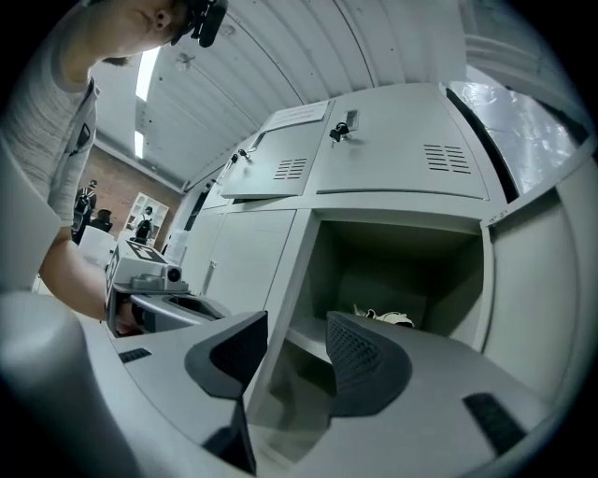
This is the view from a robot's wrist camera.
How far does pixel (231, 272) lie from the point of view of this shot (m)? 0.289 m
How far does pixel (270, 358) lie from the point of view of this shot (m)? 0.184 m
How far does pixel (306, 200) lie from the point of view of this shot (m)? 0.241 m
